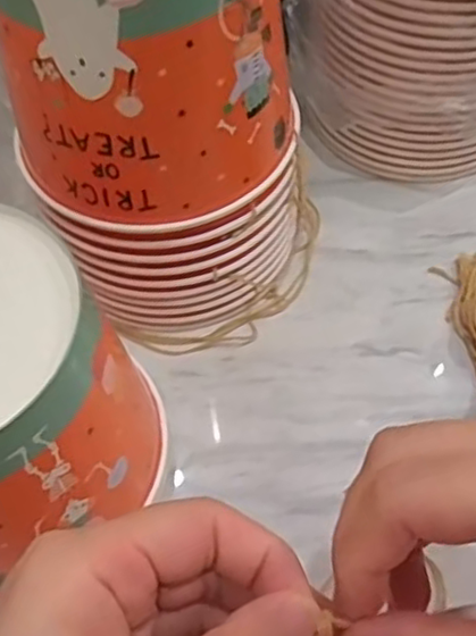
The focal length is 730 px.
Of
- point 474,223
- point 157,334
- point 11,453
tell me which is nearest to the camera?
point 11,453

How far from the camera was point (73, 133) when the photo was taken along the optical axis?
35.1cm

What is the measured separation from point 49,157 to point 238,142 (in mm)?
98

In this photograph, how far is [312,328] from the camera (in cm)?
46.2

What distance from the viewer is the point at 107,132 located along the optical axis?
345 mm

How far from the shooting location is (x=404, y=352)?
1.470 ft

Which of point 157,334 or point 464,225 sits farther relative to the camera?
point 464,225

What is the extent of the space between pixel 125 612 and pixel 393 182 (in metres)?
0.407

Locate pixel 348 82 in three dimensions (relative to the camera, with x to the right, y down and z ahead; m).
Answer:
(0.073, -0.156, 0.491)

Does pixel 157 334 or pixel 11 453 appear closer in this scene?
pixel 11 453

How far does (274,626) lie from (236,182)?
251 millimetres

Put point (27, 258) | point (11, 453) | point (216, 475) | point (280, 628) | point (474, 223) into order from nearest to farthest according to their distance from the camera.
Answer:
point (280, 628), point (11, 453), point (27, 258), point (216, 475), point (474, 223)

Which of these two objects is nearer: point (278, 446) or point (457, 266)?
point (278, 446)

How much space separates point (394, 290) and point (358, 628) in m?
0.303

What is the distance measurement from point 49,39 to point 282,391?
0.767 feet

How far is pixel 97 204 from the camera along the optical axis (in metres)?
0.385

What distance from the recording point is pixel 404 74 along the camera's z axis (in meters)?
0.461

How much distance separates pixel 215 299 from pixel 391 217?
0.500 ft

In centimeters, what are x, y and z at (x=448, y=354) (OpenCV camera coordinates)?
(12.8, 2.3, 44.5)

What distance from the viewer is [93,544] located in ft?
0.610

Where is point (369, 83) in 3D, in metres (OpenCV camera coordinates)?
(0.086, -0.152, 0.481)

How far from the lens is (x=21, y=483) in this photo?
29.2cm

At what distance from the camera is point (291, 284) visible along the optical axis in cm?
48.0
